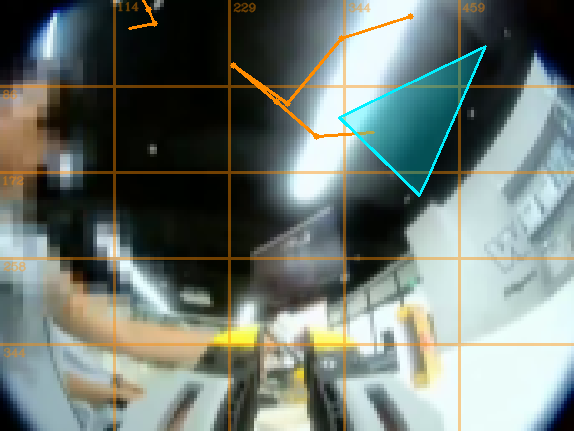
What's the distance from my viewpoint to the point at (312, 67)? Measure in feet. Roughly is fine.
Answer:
5
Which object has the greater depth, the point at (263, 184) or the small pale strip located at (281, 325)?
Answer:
point at (263, 184)
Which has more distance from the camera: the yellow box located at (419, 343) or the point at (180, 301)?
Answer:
point at (180, 301)
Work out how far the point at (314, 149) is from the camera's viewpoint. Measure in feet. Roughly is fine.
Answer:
6
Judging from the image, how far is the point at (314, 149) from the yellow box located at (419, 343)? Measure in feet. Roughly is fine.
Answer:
6
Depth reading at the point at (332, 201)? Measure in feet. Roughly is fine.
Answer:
9
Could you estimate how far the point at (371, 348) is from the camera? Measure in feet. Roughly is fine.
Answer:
12
